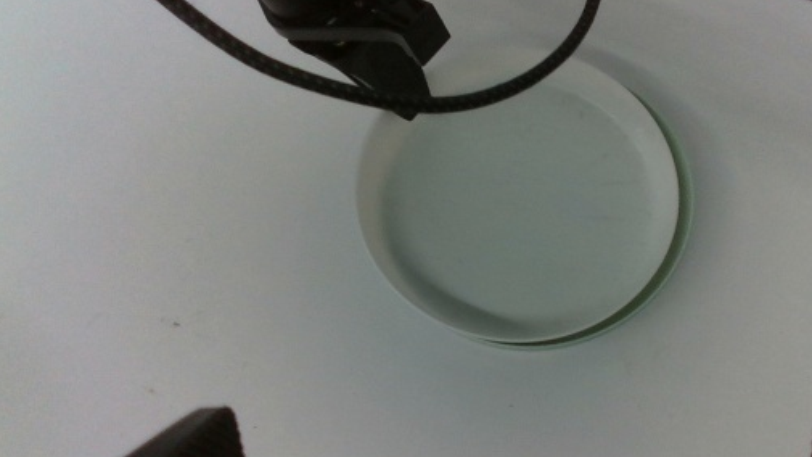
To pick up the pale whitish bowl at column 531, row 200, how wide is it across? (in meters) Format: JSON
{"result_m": 0.190}

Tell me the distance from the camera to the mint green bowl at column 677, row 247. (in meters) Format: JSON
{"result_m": 0.419}

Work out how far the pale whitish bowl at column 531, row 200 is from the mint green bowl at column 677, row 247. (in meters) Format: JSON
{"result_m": 0.091}

